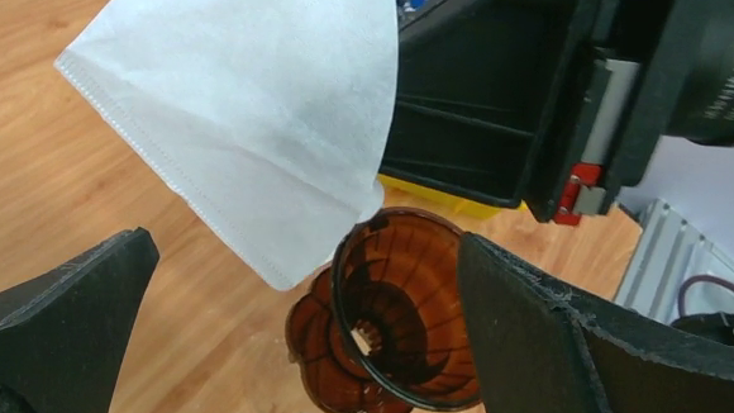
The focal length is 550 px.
How far must the arm move sideways so the gripper is aligned with the amber dripper?
(1) 4.7 centimetres to the left (2) 4.7 centimetres to the right
2
Suppose you drive the end effector forward by 10 centimetres. Would you still come up short of the amber dripper?
(1) No (2) Yes
1
